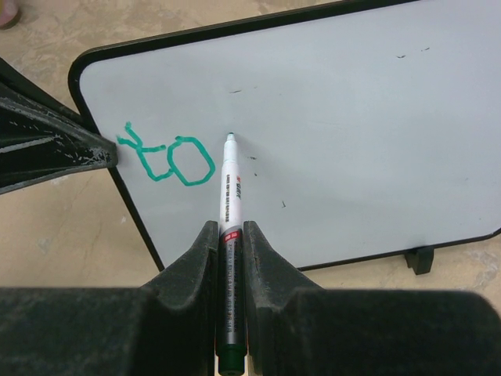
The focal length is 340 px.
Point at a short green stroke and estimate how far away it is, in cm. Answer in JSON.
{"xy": [135, 144], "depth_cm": 20.5}
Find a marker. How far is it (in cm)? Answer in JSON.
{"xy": [230, 327], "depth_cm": 10.2}
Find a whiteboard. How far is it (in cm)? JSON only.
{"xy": [387, 106], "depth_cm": 20.2}
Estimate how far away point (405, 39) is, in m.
0.178
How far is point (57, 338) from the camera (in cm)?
3.2
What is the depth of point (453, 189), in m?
0.250
